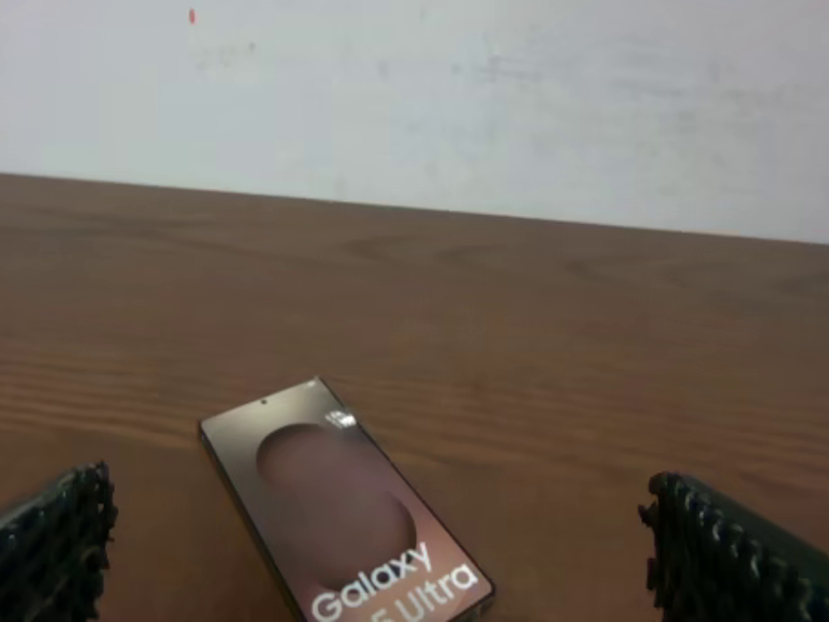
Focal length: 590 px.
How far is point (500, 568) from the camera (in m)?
0.270
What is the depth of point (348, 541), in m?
0.269
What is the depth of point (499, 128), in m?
0.575
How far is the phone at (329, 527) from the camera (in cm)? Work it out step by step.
Real span ≈ 7.8 cm
Edges: (273, 574), (398, 471)
Span in the image = sqrt((398 - 273)^2 + (574 - 471)^2) = 162 px
Depth = focal length * real span / span in the image = 590 * 7.8 / 162 = 28.4 cm
